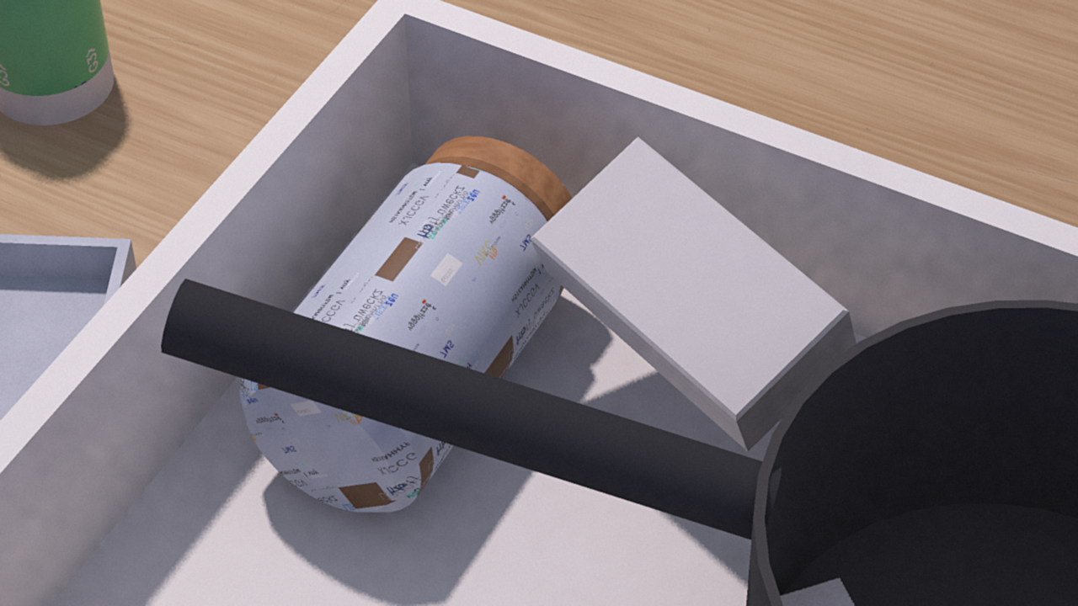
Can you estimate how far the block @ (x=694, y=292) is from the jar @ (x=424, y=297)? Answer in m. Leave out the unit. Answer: 0.083
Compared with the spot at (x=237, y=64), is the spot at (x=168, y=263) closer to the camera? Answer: Yes.
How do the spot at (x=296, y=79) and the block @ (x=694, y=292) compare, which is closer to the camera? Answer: block @ (x=694, y=292)
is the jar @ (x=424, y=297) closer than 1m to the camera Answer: Yes.
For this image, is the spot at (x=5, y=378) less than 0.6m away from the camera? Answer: No.
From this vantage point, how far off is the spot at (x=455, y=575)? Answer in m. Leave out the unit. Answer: 0.694
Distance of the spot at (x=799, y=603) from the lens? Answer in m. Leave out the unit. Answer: 0.655
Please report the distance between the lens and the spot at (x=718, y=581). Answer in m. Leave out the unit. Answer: 0.693
